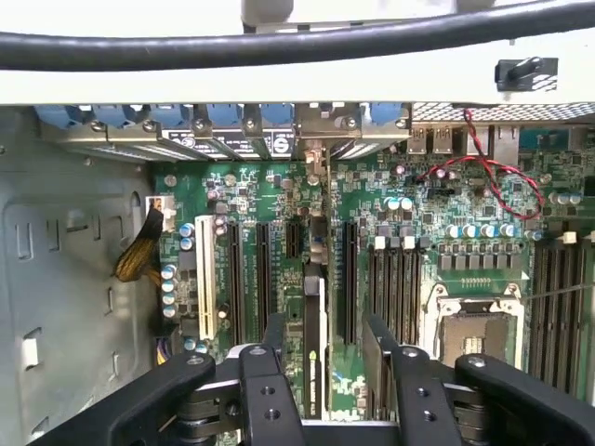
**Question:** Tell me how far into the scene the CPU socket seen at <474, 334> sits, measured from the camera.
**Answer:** 27.2 cm

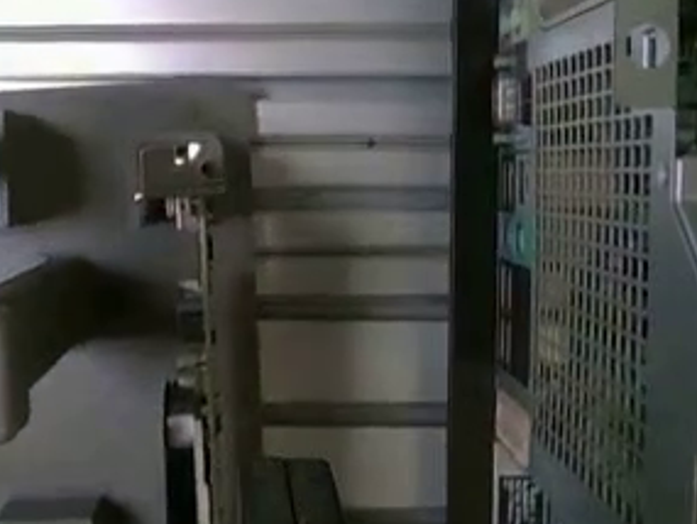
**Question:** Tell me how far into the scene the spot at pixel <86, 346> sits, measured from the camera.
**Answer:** 34.1 cm

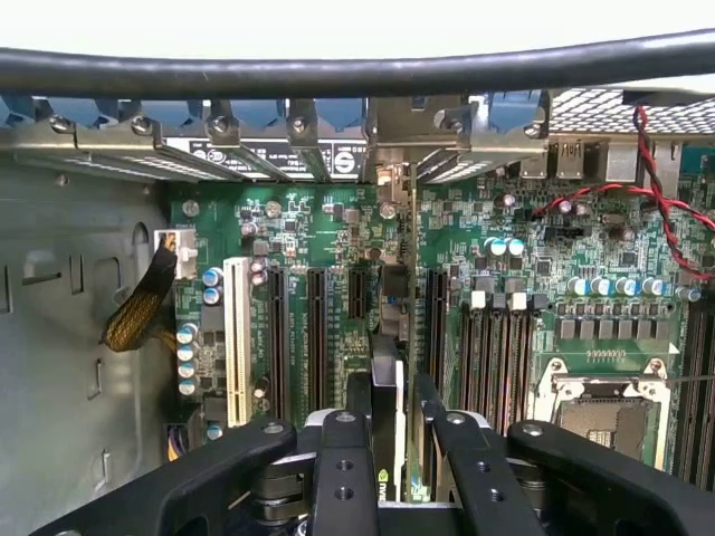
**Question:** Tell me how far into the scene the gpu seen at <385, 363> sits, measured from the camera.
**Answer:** 14.7 cm

